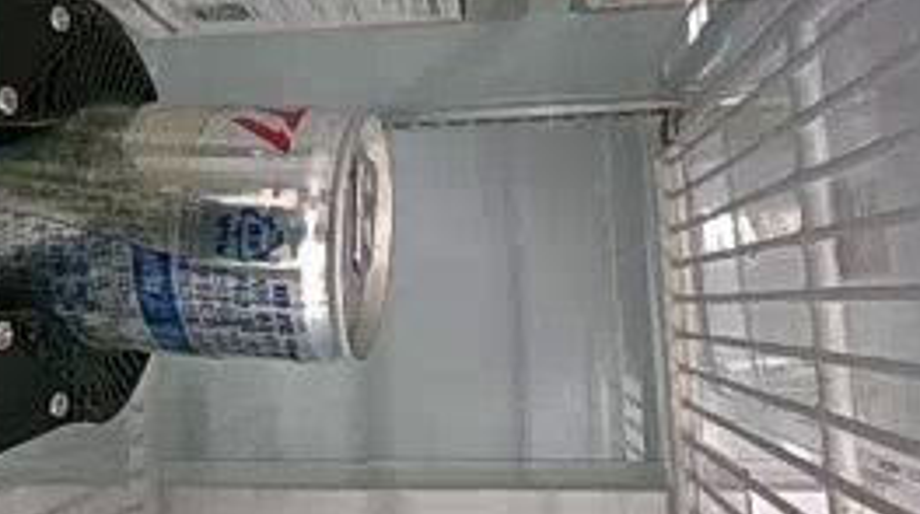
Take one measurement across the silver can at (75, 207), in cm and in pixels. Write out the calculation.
Real size ≈ 3.9 cm
Edge pixels: (73, 325), (77, 118)
Size in the image = sqrt((77 - 73)^2 + (325 - 118)^2) = 207 px
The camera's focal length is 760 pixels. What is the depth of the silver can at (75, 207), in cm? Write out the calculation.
Distance from the camera = focal length * real size / size in the image = 760 * 3.9 / 207 = 14.3 cm
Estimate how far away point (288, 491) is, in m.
0.40
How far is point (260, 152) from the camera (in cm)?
13.8
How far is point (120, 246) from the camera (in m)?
0.14
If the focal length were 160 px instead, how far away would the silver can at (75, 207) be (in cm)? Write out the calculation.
Distance from the camera = focal length * real size / size in the image = 160 * 3.9 / 207 = 3.0 cm
